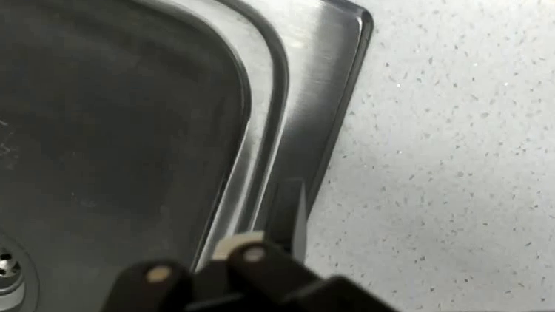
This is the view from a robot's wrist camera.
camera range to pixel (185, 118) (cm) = 44
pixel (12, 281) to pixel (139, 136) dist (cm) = 20
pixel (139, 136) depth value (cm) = 44
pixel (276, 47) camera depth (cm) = 29
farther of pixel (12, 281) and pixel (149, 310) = pixel (12, 281)
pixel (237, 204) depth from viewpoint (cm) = 32
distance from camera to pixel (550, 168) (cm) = 30
